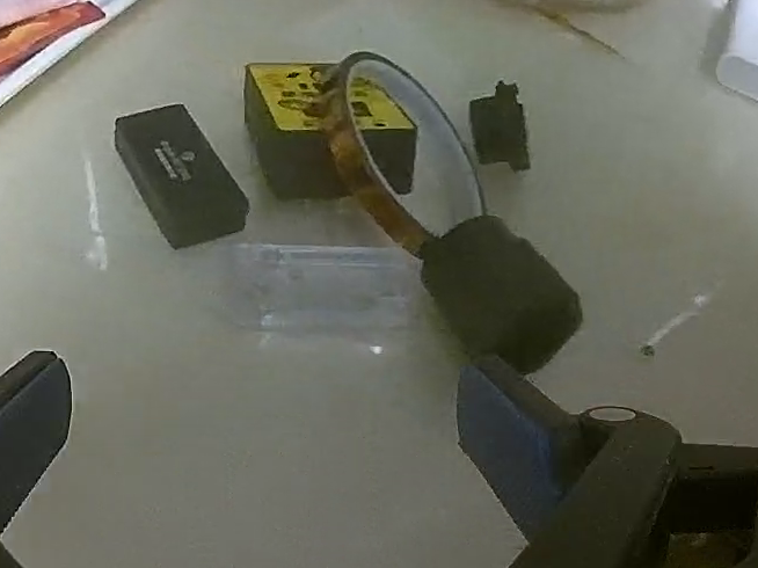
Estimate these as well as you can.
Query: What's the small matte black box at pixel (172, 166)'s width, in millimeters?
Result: roughly 35 millimeters
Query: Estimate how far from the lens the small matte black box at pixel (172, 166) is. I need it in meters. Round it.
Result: It's about 0.34 meters away.
